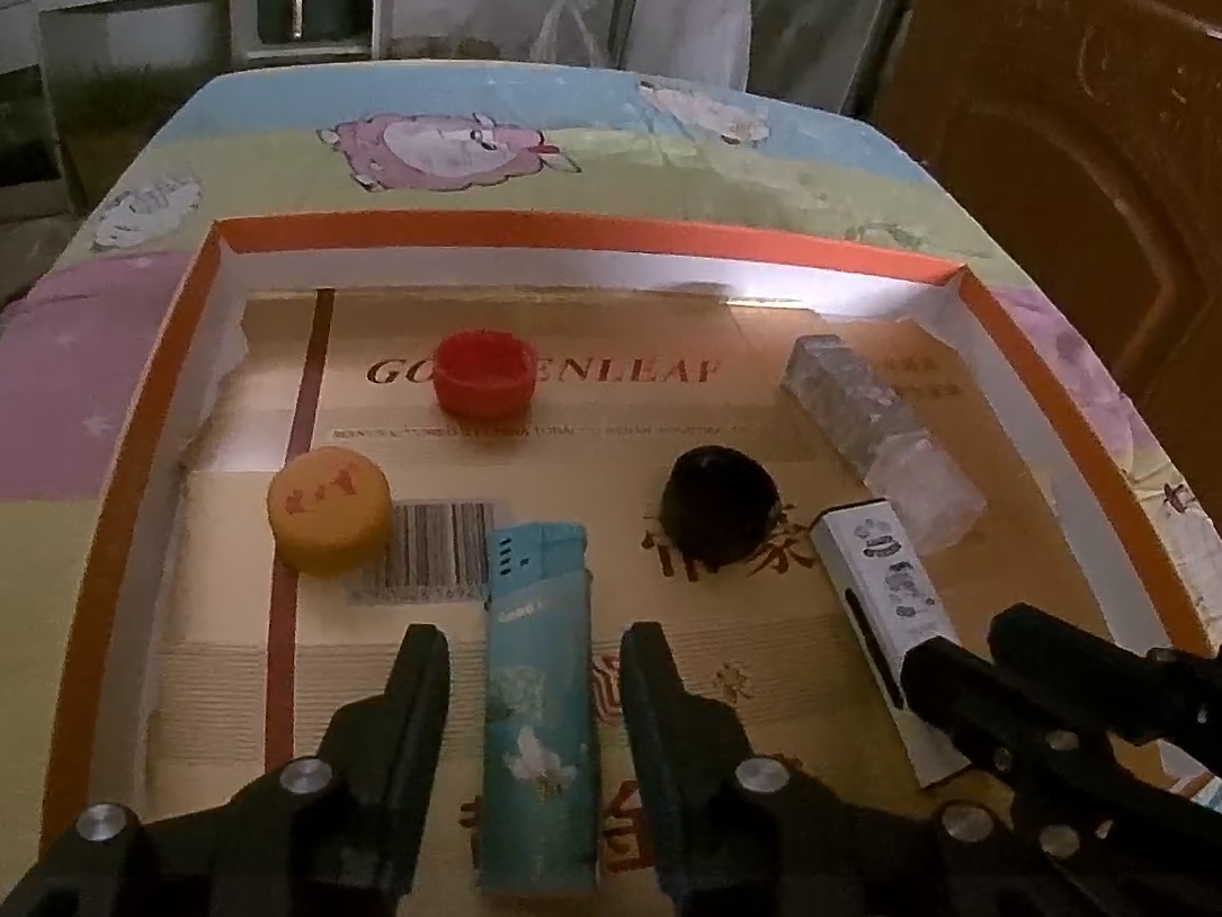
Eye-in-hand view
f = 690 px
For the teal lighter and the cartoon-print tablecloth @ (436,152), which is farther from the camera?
the cartoon-print tablecloth
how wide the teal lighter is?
21 millimeters
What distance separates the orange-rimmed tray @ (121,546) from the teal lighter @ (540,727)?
97 millimeters
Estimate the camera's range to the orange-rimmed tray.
131 millimeters
